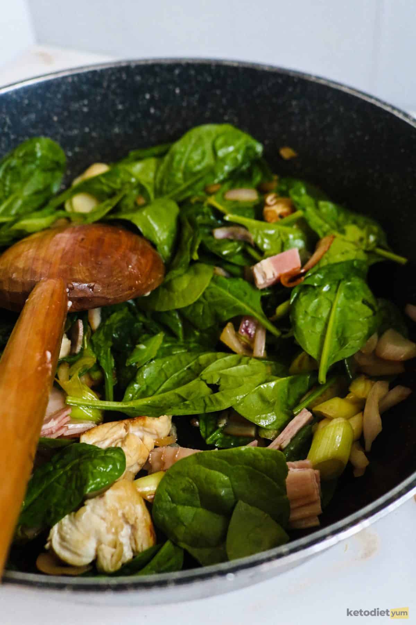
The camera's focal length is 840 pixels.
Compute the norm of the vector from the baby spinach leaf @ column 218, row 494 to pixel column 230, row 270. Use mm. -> 151 mm.
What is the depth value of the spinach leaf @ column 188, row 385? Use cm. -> 43.0 cm.
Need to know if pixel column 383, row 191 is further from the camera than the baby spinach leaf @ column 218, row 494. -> Yes.
